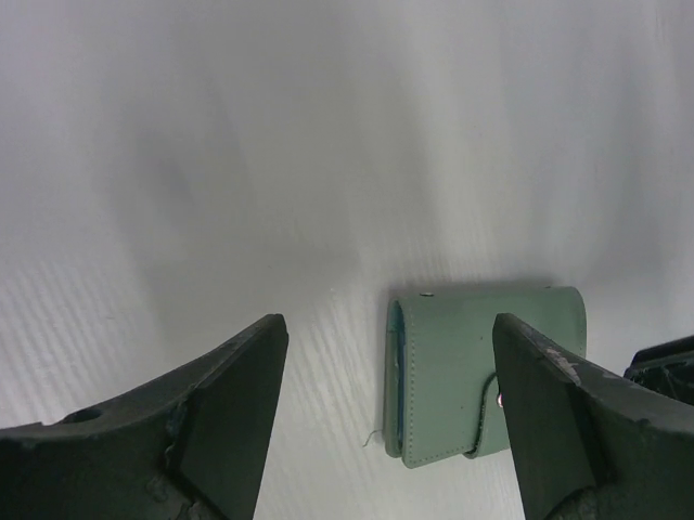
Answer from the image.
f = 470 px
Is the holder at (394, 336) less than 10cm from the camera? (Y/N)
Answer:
N
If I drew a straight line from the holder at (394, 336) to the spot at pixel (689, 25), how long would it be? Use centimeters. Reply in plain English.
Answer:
Measured point to point, the holder at (394, 336) and the spot at pixel (689, 25) are 25.6cm apart.
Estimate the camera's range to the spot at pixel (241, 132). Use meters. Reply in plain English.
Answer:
The distance from the camera to the spot at pixel (241, 132) is 0.177m.
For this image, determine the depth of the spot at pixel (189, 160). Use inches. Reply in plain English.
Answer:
The camera sees the spot at pixel (189, 160) at a depth of 6.8in.
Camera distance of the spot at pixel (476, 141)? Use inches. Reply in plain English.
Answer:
The range from the camera to the spot at pixel (476, 141) is 8.4in.
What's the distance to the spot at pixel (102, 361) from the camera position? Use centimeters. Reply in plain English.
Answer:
The distance between the lens and the spot at pixel (102, 361) is 17.0cm.
